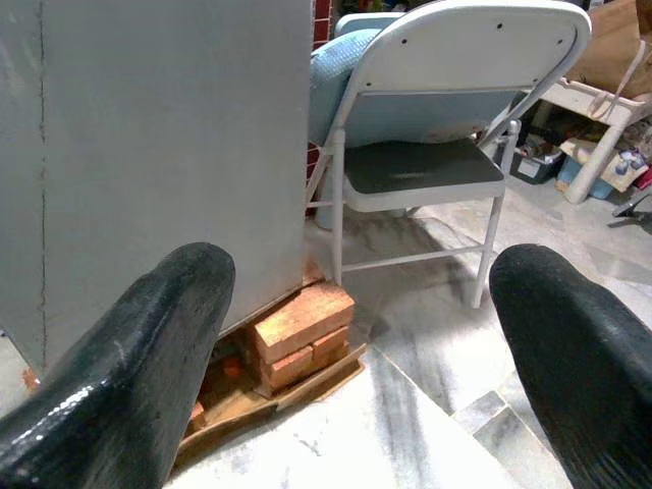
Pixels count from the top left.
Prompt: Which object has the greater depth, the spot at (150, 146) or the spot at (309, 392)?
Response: Probably the spot at (309, 392).

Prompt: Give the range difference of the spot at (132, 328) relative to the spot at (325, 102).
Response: Roughly -657 mm.

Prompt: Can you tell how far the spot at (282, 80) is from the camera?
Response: It's about 544 mm away.

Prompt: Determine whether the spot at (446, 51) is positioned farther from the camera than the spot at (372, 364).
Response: no

